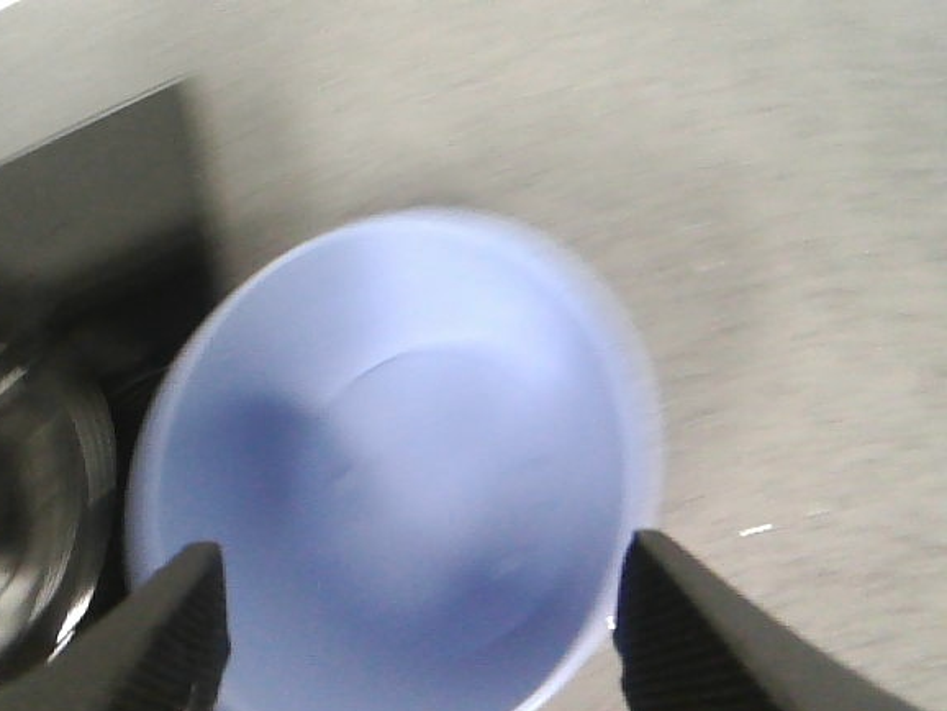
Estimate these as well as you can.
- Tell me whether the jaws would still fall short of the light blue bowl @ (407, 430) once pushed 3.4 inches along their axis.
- yes
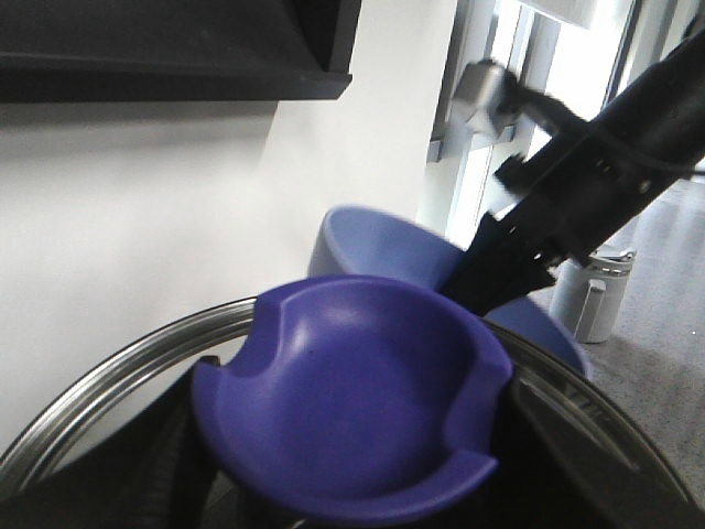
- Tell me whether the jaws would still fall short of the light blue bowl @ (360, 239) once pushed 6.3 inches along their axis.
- yes
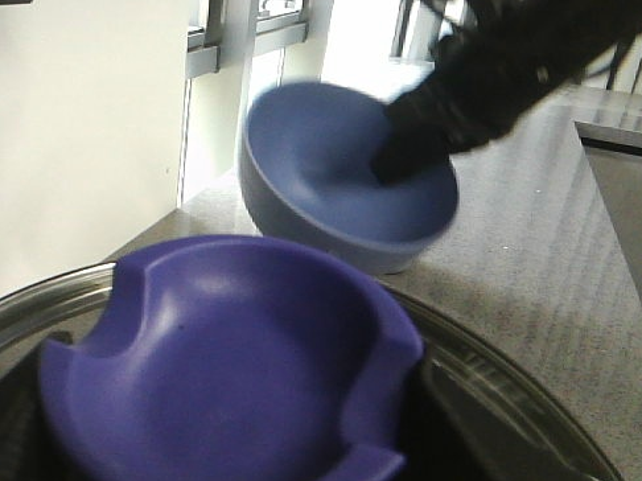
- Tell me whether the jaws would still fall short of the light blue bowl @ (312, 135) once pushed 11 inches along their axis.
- yes
